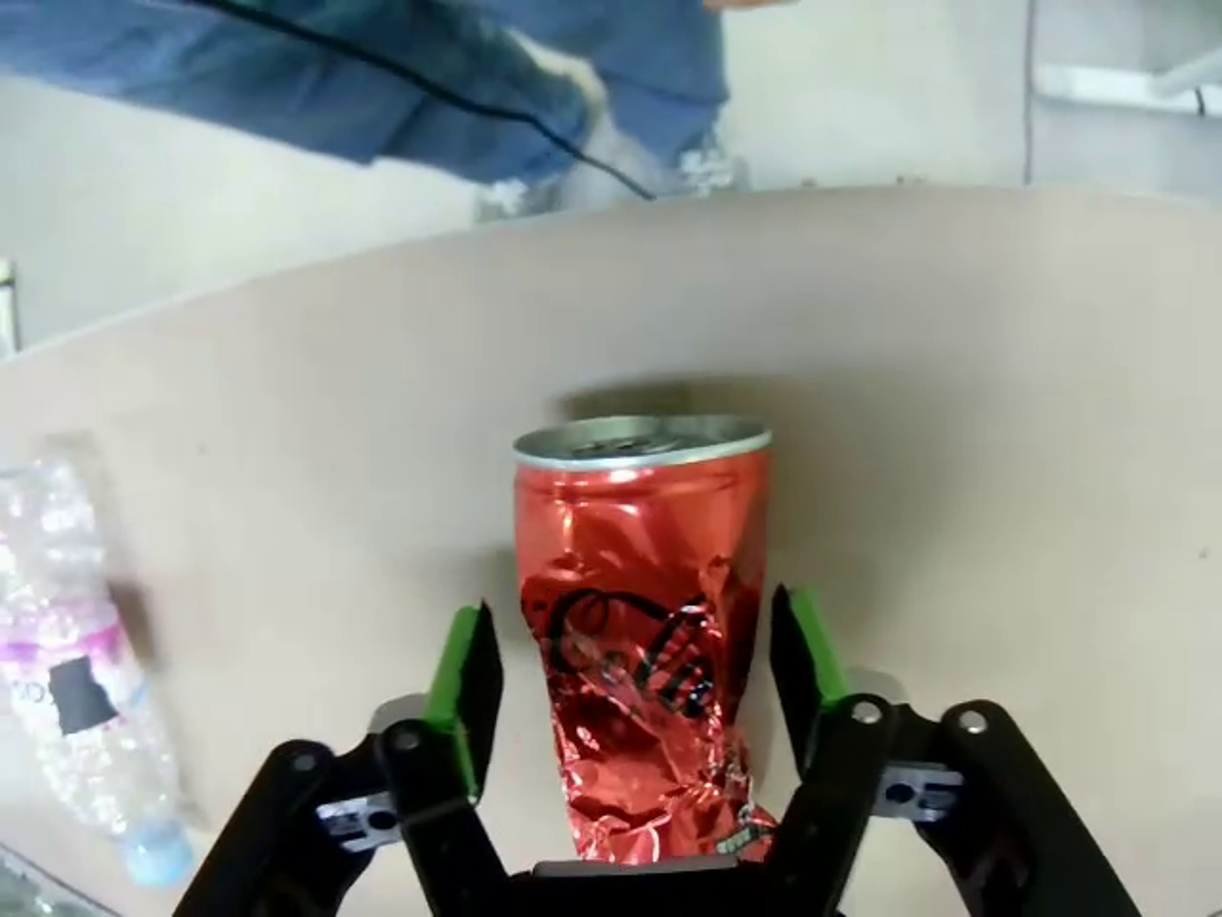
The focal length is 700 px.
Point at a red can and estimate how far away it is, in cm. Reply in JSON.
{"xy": [642, 511], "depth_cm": 11.9}
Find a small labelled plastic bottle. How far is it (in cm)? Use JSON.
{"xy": [79, 688], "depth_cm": 17.6}
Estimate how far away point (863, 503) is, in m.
0.157
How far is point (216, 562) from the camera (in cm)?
19.5
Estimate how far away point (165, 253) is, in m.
1.060
